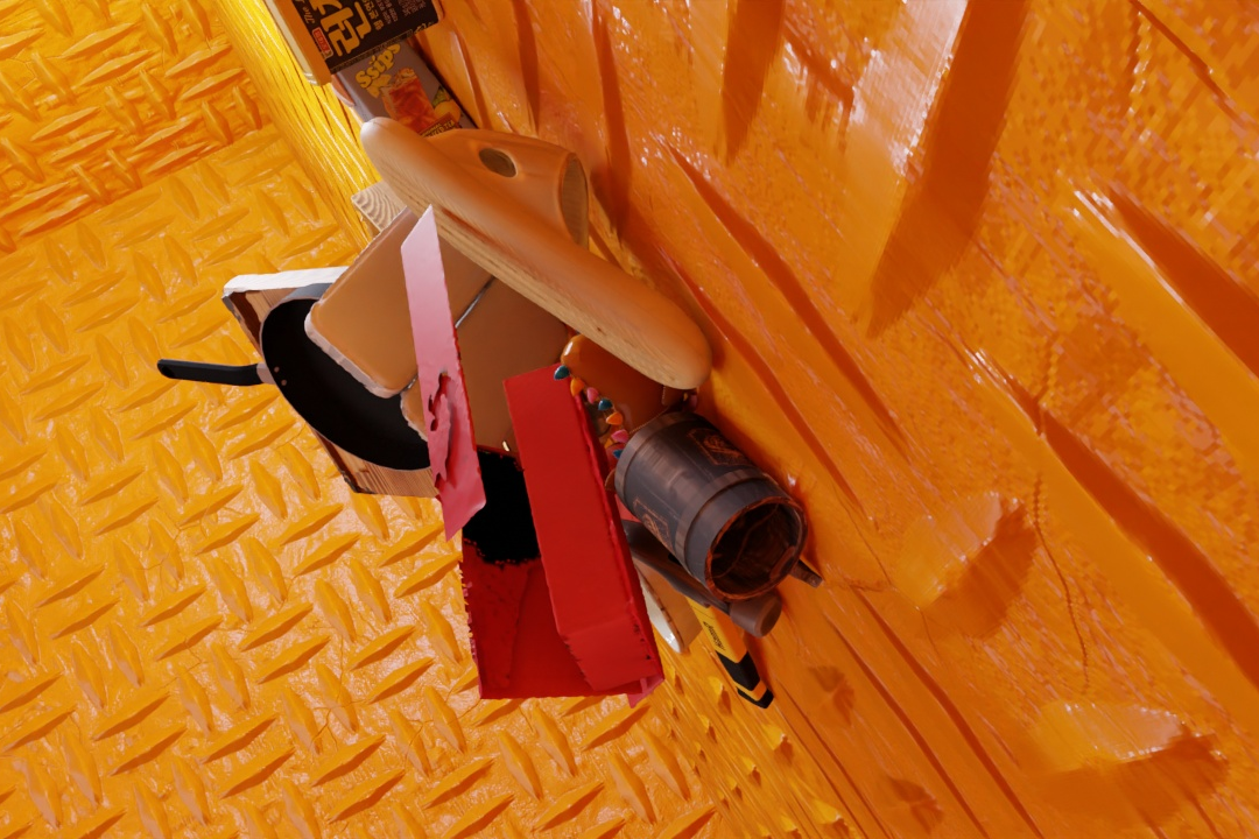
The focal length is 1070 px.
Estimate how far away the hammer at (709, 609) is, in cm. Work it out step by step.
Opposite edges: (624, 521), (767, 706)
Physical size parallel to the image plane: about 21.2 cm
Size in pixels = sqrt((767 - 624)^2 + (706 - 521)^2) = 234 px
Depth = focal length * physical size / size in pixels = 1070 * 21.2 / 234 = 96.9 cm
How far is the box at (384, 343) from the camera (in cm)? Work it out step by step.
Opposite edges: (317, 300), (511, 443)
Physical size parallel to the image plane: about 19.9 cm
Size in pixels = sqrt((511 - 317)^2 + (443 - 300)^2) = 241 px
Depth = focal length * physical size / size in pixels = 1070 * 19.9 / 241 = 88.4 cm
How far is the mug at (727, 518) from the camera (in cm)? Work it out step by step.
Opposite edges: (648, 422), (804, 579)
Physical size parallel to the image plane: about 14.1 cm
Size in pixels = sqrt((804 - 648)^2 + (579 - 422)^2) = 221 px
Depth = focal length * physical size / size in pixels = 1070 * 14.1 / 221 = 68.3 cm
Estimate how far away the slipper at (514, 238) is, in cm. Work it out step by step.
Opposite edges: (361, 129), (707, 378)
Physical size parallel to the image plane: about 26.1 cm
Size in pixels = sqrt((707 - 361)^2 + (378 - 129)^2) = 426 px
Depth = focal length * physical size / size in pixels = 1070 * 26.1 / 426 = 65.6 cm
